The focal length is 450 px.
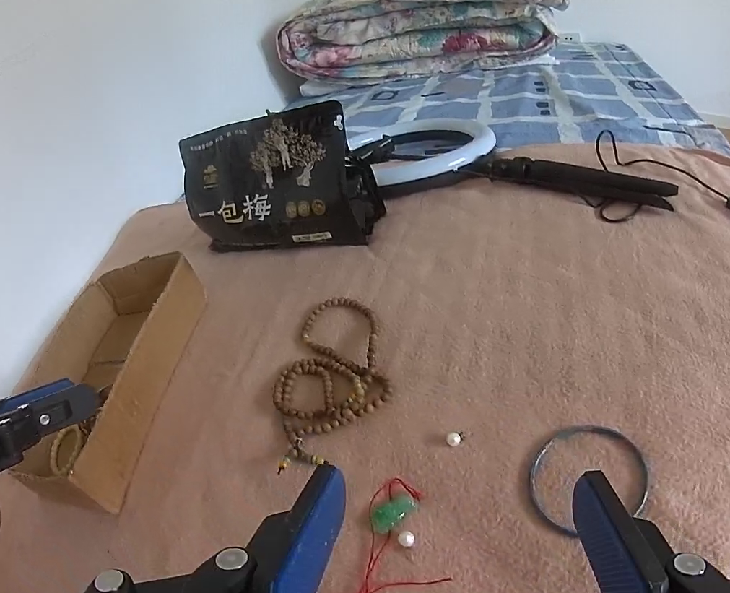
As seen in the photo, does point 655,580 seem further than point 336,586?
No

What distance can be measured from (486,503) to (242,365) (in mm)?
236

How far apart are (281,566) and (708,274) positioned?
1.266 feet

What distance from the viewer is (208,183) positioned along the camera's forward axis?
0.503 m

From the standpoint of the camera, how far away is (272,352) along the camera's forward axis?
37.1 centimetres

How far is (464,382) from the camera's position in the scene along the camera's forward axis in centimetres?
28.9

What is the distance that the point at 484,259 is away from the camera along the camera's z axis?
15.23 inches

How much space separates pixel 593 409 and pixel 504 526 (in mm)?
94

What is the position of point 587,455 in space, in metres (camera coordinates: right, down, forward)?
(0.127, 0.091, 0.221)

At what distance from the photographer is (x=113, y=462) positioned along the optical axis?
29.6cm

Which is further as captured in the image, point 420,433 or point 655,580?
point 420,433

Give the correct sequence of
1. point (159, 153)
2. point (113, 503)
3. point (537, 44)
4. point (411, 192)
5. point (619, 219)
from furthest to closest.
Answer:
point (537, 44) → point (159, 153) → point (411, 192) → point (619, 219) → point (113, 503)

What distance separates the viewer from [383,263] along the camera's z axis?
0.423 metres

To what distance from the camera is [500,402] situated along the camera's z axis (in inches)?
10.53

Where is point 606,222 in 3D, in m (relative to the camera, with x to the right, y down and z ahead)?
(0.232, -0.080, 0.385)

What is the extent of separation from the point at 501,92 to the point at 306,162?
58.4 cm

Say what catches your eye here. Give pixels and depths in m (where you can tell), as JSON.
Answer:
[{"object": "open cardboard box", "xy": [147, 360], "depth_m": 0.355}, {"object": "blue bangle", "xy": [533, 479]}, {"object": "pink blanket", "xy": [595, 324], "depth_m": 0.292}, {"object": "wooden bead necklace", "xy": [328, 382]}]

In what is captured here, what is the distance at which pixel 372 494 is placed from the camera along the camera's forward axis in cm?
24.7
